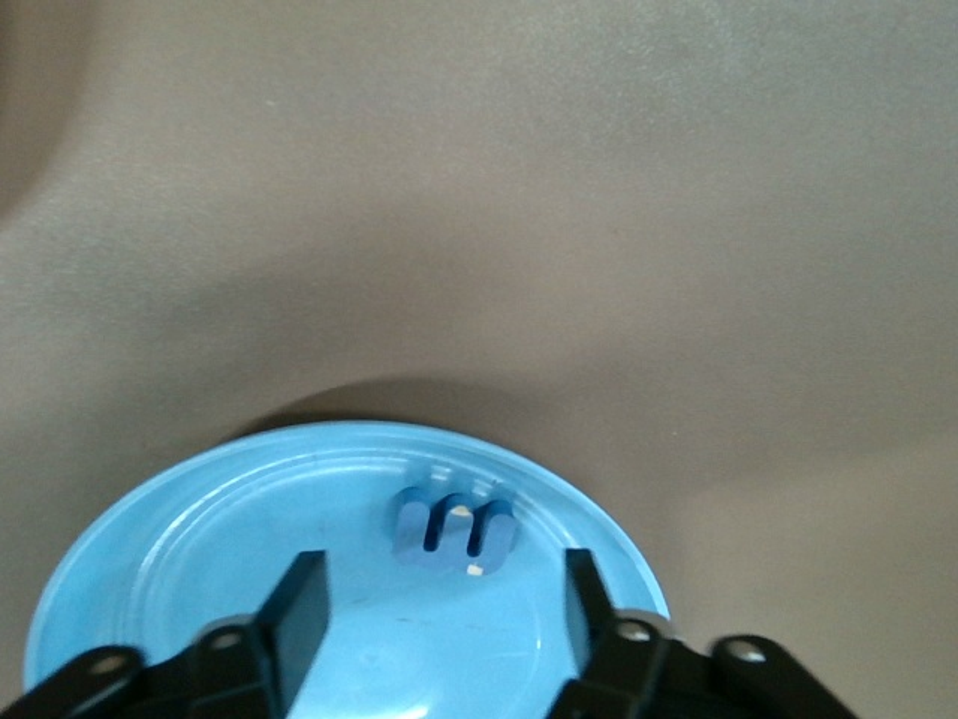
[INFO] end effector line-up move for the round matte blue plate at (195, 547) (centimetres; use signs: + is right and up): -7.8, 0.0
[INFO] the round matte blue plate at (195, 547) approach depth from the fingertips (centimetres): 1.6
